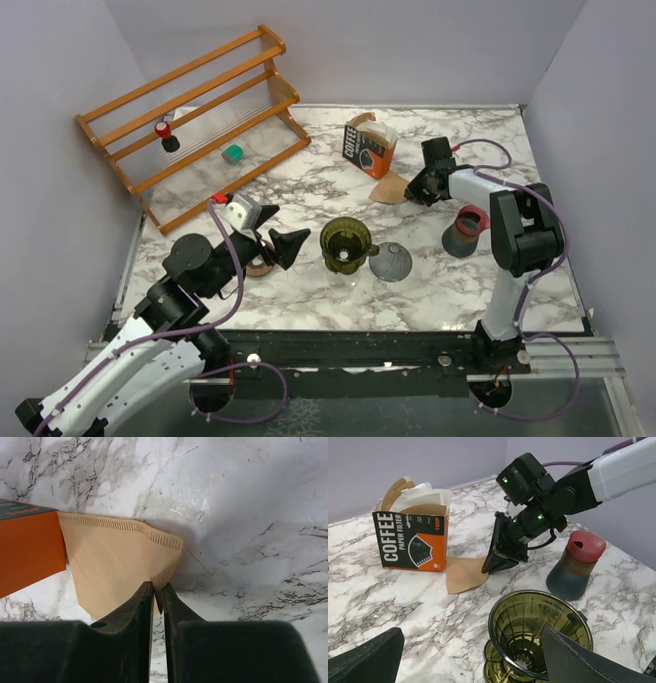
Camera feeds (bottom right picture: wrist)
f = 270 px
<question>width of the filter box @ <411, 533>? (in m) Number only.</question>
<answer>0.137</answer>
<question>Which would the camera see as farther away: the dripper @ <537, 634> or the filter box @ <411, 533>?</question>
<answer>filter box</answer>
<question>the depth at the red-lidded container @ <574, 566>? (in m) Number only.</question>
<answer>0.527</answer>
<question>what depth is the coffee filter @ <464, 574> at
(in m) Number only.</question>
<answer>0.593</answer>
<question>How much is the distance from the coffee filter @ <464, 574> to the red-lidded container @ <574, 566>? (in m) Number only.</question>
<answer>0.233</answer>
